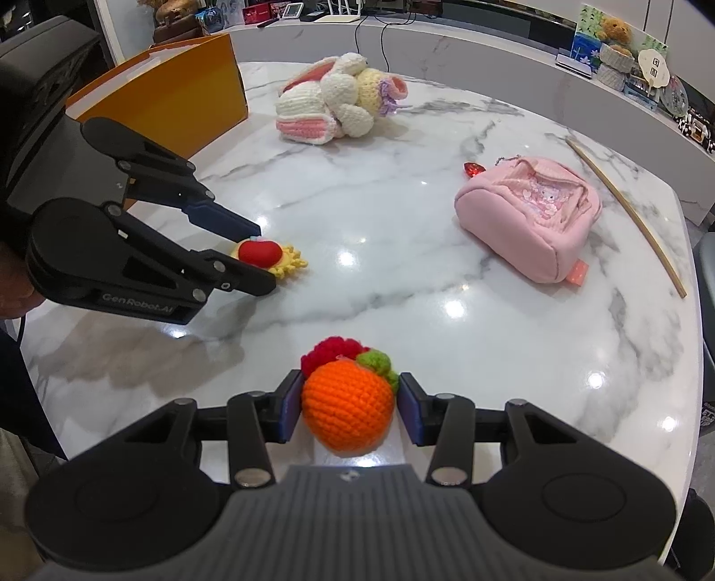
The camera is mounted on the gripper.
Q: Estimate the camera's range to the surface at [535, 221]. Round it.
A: 0.18 m
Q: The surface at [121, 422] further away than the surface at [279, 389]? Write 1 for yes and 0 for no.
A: 1
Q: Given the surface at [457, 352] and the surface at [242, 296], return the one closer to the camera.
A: The surface at [457, 352]
